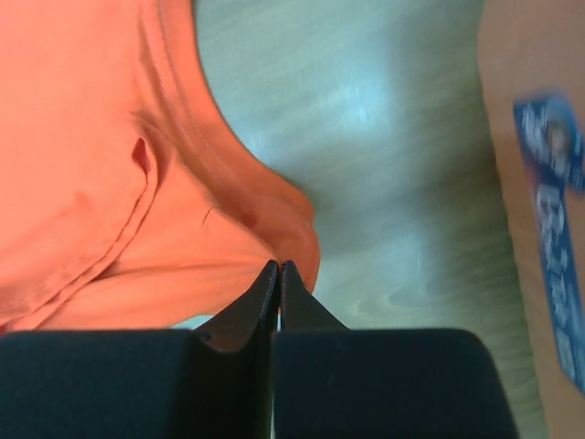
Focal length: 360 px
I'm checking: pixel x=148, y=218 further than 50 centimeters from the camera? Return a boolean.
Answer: false
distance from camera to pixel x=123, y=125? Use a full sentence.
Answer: Pixel x=123, y=125 lies at roughly 18.6 centimeters from the camera.
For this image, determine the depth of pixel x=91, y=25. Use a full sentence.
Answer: The range from the camera to pixel x=91, y=25 is 18.8 centimeters.
